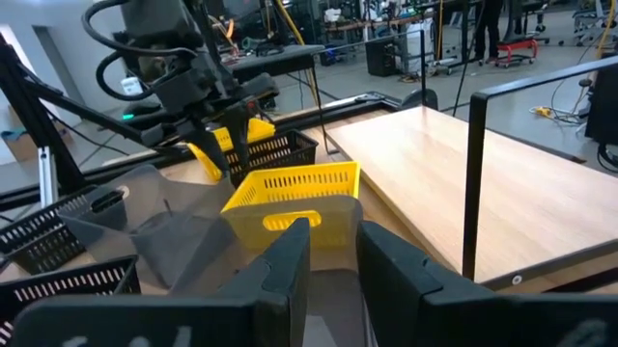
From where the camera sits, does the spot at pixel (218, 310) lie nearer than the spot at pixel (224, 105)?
yes
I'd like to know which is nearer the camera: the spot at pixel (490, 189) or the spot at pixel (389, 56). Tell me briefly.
It looks like the spot at pixel (490, 189) is nearer.
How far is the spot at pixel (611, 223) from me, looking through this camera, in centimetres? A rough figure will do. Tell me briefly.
Maybe 26 centimeters.
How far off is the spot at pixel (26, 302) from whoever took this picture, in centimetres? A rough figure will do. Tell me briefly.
Around 31 centimeters.
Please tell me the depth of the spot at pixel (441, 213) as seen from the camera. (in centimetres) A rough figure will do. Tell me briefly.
32 centimeters or so.
